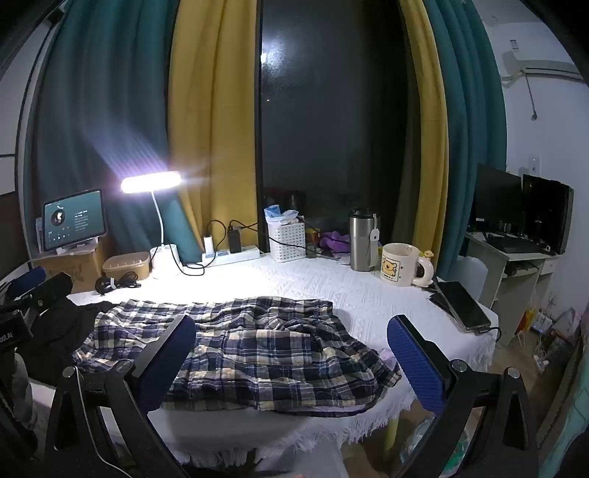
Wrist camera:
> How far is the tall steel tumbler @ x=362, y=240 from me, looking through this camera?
The estimated depth of the tall steel tumbler @ x=362, y=240 from the camera is 56.8 centimetres.
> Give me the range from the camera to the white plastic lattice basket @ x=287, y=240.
The z-distance from the camera to the white plastic lattice basket @ x=287, y=240 is 68.1 centimetres.
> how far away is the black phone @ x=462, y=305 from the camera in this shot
In this image, the depth of the black phone @ x=462, y=305 is roughly 36.8 centimetres.
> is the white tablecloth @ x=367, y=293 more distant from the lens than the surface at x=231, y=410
Yes
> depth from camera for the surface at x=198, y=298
Seen from the camera, the surface at x=198, y=298 lies at a depth of 50.3 centimetres.
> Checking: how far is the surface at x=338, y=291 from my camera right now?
In camera coordinates, the surface at x=338, y=291 has a depth of 51.8 centimetres.
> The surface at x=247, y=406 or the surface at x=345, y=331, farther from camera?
Out of the surface at x=247, y=406 and the surface at x=345, y=331, the one further from the camera is the surface at x=345, y=331.
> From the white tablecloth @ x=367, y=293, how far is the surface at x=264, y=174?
The surface at x=264, y=174 lies at a distance from the white tablecloth @ x=367, y=293 of about 51.0 centimetres.
